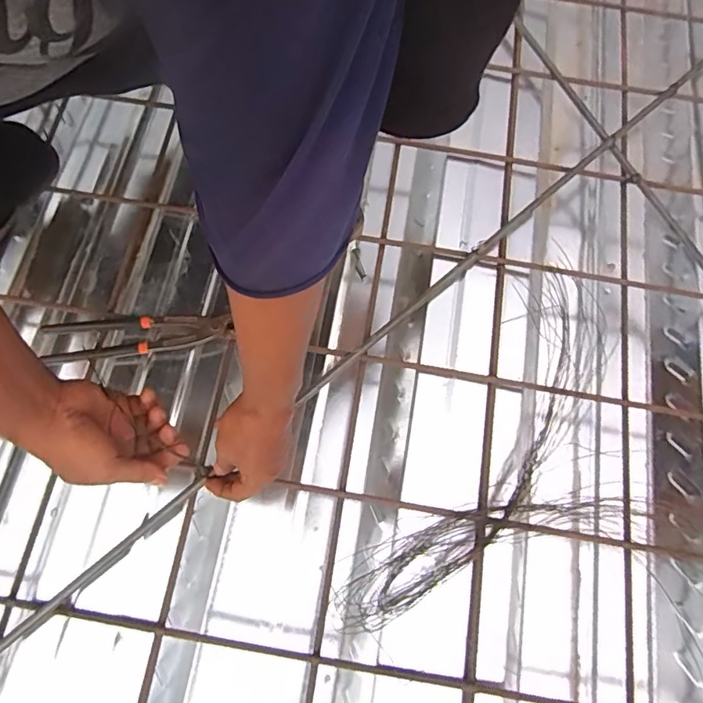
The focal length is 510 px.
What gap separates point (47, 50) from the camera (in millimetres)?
225

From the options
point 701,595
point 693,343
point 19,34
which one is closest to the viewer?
point 19,34

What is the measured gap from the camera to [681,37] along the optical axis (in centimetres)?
92.0

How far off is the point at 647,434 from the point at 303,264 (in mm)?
552

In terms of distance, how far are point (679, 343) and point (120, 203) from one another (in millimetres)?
756

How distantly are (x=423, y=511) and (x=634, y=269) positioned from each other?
445 millimetres

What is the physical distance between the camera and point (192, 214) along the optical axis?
0.62 metres

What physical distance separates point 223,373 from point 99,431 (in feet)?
0.60

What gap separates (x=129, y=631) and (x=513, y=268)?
1.940 ft

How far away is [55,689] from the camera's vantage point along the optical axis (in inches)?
18.44

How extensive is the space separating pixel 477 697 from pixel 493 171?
60.7 cm

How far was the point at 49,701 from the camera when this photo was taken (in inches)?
18.35

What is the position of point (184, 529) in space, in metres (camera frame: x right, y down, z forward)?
(-0.173, 0.183, 0.518)

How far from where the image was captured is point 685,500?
0.60 meters

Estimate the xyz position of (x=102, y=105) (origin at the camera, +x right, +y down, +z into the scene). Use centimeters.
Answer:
(-37.9, -37.4, 74.1)

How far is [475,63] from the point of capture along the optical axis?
0.949 ft

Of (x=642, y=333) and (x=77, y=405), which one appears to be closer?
(x=77, y=405)

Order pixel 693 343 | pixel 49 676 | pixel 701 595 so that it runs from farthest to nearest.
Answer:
pixel 693 343 → pixel 701 595 → pixel 49 676

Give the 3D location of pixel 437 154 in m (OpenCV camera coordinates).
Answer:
(0.115, -0.268, 0.686)

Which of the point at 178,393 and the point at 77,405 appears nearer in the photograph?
the point at 77,405

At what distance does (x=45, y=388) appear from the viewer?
38.2 centimetres

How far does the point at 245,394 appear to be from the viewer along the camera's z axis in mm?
418

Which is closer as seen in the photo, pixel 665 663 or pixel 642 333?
pixel 665 663
